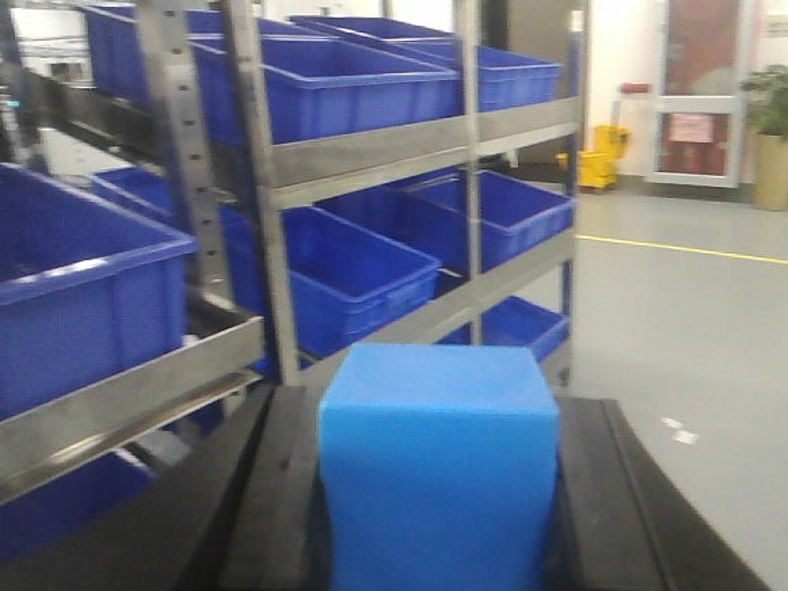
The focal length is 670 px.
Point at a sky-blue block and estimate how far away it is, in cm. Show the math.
Location: (438, 434)
Opposite edges: (323, 480), (553, 486)
Apparent span = √((553 - 323)² + (486 - 480)²) = 230 px
Actual span ≈ 3.3 cm
Distance = focal length · actual span / apparent span = 670 · 3.3 / 230 = 9.6 cm
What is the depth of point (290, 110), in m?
1.15
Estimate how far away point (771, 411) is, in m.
2.12
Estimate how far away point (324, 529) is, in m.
0.10
